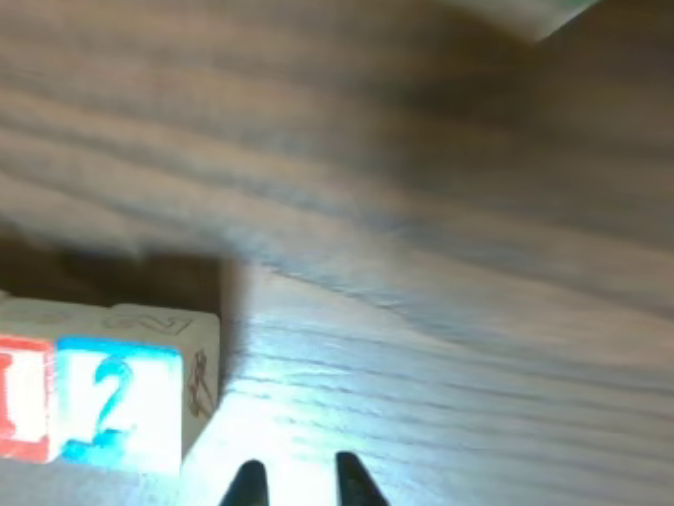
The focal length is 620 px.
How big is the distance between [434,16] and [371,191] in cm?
4.0

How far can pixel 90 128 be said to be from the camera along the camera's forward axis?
0.150m

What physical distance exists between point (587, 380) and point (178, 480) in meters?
0.108

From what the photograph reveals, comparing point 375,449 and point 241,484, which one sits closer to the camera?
point 241,484

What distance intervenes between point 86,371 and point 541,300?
0.340 ft

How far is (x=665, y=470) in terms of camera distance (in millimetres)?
152

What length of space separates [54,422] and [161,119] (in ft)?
0.245

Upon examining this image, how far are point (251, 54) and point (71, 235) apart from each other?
0.211 feet

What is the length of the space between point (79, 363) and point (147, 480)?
0.177 ft

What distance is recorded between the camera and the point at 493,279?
0.484 ft

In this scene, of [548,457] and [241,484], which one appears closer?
[241,484]

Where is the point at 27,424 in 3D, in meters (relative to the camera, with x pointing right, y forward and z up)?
(-0.069, 0.131, -0.038)

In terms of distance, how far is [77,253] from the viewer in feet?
0.510

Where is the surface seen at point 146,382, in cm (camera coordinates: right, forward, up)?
(-4.1, 12.7, -2.7)

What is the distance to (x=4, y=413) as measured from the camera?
132mm

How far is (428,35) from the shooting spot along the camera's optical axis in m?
0.140

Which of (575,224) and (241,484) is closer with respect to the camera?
(241,484)

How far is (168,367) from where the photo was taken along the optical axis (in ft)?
0.415

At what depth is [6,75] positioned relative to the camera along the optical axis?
5.86 inches

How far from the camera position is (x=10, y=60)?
0.148m

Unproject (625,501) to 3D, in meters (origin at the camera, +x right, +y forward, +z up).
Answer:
(0.070, 0.154, -0.061)
